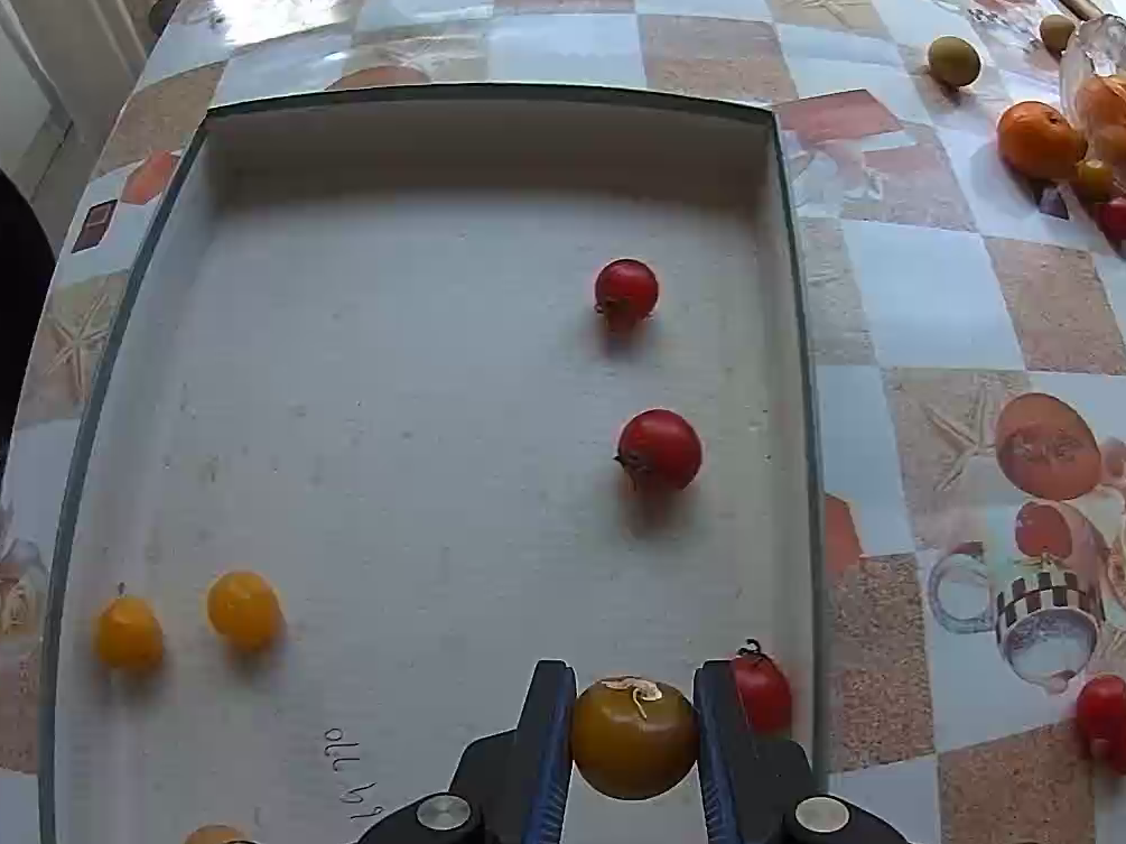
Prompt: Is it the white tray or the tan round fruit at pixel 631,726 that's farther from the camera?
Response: The white tray.

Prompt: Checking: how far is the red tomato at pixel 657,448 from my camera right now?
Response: 7.0 in.

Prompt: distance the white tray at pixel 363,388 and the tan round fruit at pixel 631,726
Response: 5.5 in.

